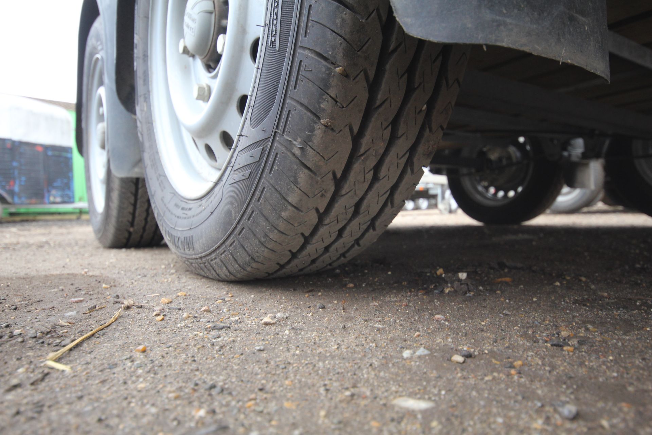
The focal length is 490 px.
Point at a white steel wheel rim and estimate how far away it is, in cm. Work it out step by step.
Pixel: (97, 134)
Edge pixels: (96, 55), (99, 212)
Span in the image = √((99 − 96)² + (212 − 55)²) = 157 px
True span ≈ 35.0 cm
Depth = focal length × true span ÷ span in the image = 490 × 35.0 ÷ 157 = 109.2 cm
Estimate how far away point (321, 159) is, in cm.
52.7
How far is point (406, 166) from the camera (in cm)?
57.0
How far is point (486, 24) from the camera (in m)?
0.43
